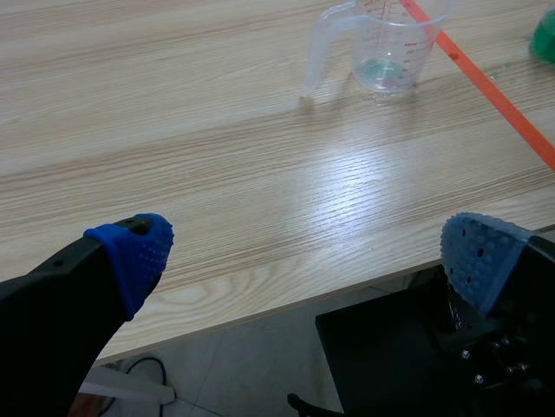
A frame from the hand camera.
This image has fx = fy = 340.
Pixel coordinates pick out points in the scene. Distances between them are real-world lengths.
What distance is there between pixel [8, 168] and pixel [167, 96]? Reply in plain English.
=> The estimated distance from pixel [167, 96] to pixel [8, 168] is 17.4 centimeters.
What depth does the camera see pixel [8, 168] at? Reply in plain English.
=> The camera's distance to pixel [8, 168] comes out to 33.6 centimeters.
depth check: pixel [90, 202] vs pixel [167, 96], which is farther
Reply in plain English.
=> Ranking pixel [90, 202] and pixel [167, 96] by depth, the farther comes out as pixel [167, 96].
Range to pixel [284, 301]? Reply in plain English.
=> The estimated depth of pixel [284, 301] from the camera is 25.6 centimeters.
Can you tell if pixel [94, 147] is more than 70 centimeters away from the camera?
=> No
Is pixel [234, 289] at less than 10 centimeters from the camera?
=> No
